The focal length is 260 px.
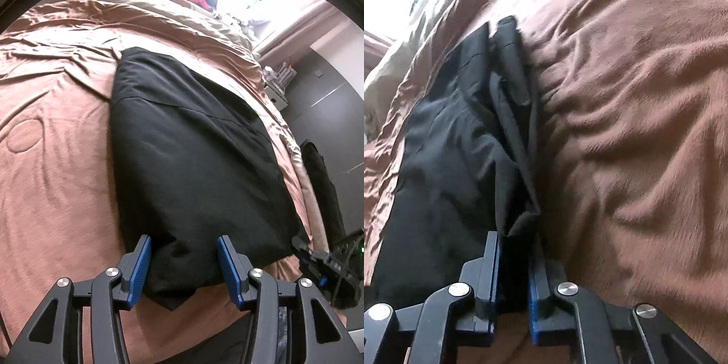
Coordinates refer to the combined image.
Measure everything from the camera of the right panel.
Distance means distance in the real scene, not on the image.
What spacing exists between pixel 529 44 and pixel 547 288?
27.5cm

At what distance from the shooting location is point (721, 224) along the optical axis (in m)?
0.101

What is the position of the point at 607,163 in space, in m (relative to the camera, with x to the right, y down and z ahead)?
(0.038, -0.011, 0.161)

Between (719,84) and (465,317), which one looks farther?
(719,84)

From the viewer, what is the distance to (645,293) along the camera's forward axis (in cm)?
11.7

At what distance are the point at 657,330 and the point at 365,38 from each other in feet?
6.434

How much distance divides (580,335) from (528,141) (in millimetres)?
131

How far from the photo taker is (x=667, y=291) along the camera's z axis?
0.356 ft

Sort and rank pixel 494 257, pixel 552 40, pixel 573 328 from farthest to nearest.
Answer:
pixel 552 40 → pixel 494 257 → pixel 573 328

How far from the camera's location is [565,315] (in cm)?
7.6

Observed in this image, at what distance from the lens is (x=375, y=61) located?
55.24 inches

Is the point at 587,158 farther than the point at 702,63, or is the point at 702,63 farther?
the point at 587,158

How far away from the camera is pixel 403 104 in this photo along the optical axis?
0.912m

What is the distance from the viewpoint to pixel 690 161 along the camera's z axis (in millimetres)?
121

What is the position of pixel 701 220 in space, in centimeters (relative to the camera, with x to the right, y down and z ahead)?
(7.5, 1.8, 11.1)

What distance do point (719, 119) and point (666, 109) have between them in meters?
0.033

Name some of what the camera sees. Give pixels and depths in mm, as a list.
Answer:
- beige cover (451,13): 698 mm

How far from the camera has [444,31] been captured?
0.739 metres
